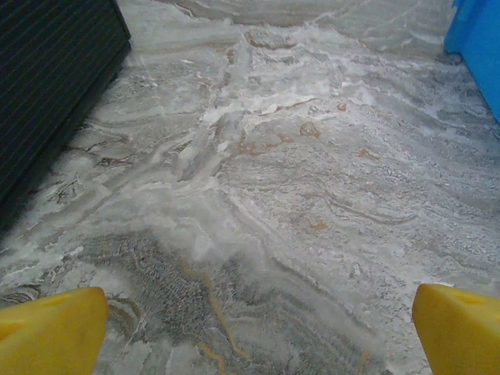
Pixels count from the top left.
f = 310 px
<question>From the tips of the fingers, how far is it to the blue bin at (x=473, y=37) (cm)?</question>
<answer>25.9</answer>
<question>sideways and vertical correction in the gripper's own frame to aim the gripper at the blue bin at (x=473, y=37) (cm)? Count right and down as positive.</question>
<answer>16.1, -7.6</answer>
